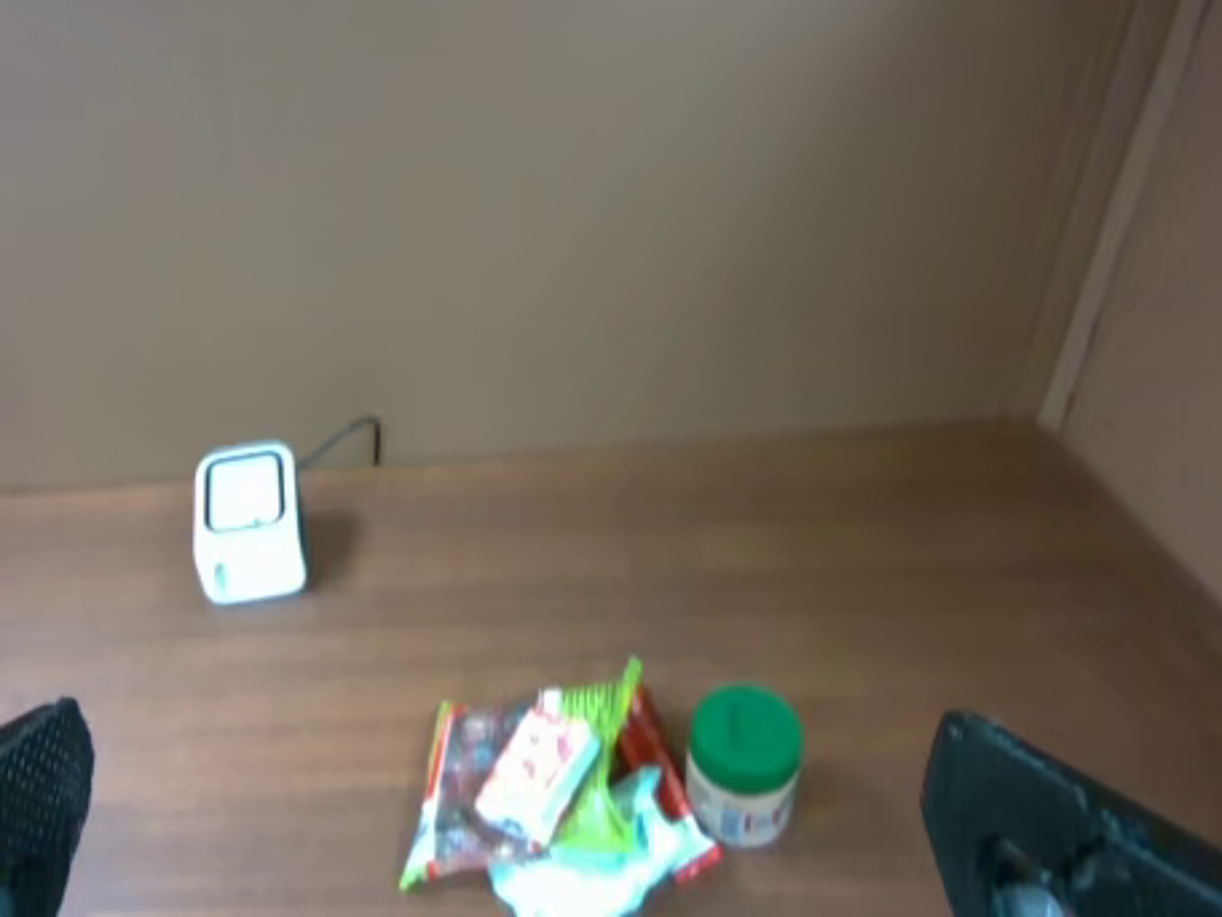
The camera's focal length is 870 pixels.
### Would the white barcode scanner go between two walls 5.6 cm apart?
Nope

